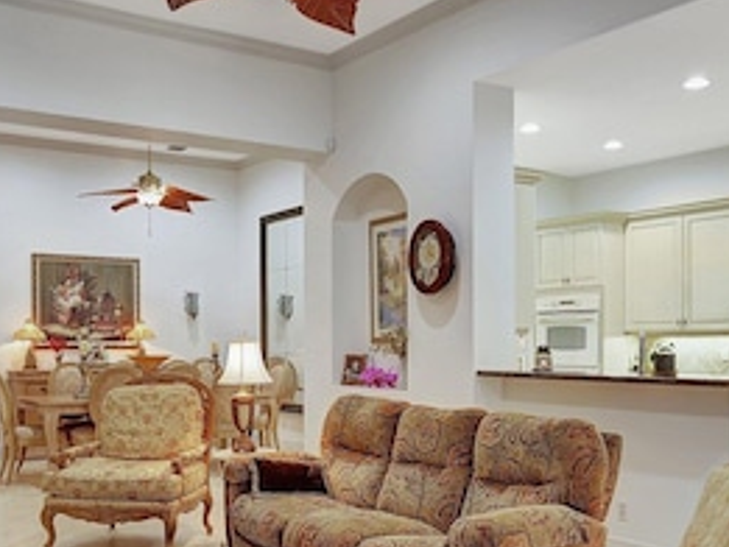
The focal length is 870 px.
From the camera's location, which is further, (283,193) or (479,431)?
(283,193)

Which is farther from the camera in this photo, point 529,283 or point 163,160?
point 163,160

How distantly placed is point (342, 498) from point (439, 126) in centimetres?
268

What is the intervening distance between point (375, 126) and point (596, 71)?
5.35 feet

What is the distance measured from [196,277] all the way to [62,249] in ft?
5.16

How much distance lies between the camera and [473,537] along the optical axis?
289 cm

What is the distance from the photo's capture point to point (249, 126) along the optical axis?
6392 millimetres

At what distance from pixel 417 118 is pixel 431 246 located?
89 centimetres

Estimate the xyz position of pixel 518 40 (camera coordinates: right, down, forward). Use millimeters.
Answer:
(875, -1315, 5306)

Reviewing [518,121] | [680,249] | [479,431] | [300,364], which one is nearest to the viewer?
[479,431]

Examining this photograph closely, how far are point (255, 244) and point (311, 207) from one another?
3.23m

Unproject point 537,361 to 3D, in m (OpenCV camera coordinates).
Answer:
(1.30, 0.68, 6.64)

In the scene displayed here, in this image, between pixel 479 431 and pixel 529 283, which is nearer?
pixel 479 431

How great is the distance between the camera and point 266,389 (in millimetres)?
8324

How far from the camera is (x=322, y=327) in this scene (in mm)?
6960

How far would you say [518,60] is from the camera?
5299 millimetres

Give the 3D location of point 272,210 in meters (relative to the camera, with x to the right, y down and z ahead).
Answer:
(-1.05, -0.67, 9.95)

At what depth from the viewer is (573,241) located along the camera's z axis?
8672 millimetres

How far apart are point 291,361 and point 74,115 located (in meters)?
4.50

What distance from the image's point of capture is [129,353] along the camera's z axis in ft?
31.5

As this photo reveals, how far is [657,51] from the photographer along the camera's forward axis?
5098mm

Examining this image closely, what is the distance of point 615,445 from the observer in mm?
3354

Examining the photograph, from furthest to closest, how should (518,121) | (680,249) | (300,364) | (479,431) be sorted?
(300,364)
(680,249)
(518,121)
(479,431)
